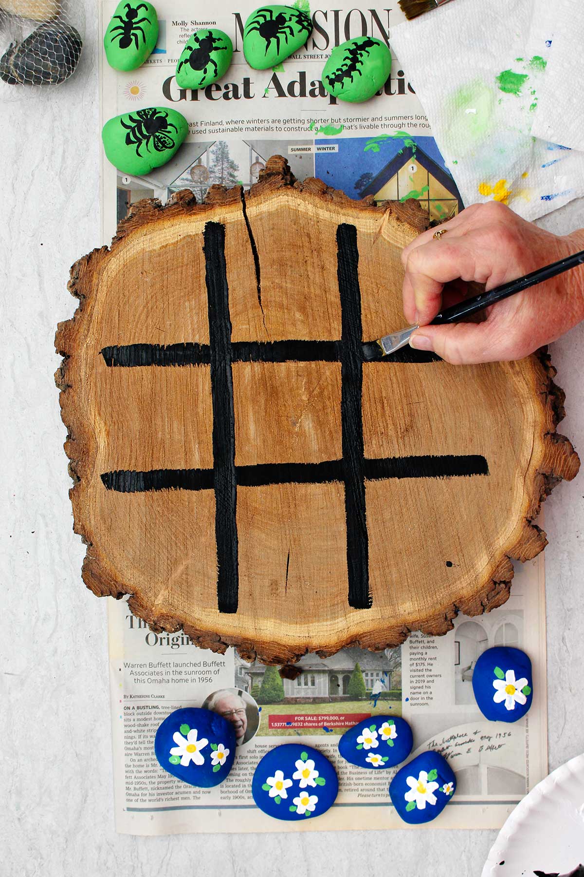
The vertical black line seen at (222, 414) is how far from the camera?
50.6 centimeters.

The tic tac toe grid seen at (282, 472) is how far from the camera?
50.4 centimeters.

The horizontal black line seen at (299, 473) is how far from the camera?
50.3 centimeters.

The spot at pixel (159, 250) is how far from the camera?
51.1 centimeters.

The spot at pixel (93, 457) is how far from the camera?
50.6 centimeters.

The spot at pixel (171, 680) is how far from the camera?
59.1 centimeters.

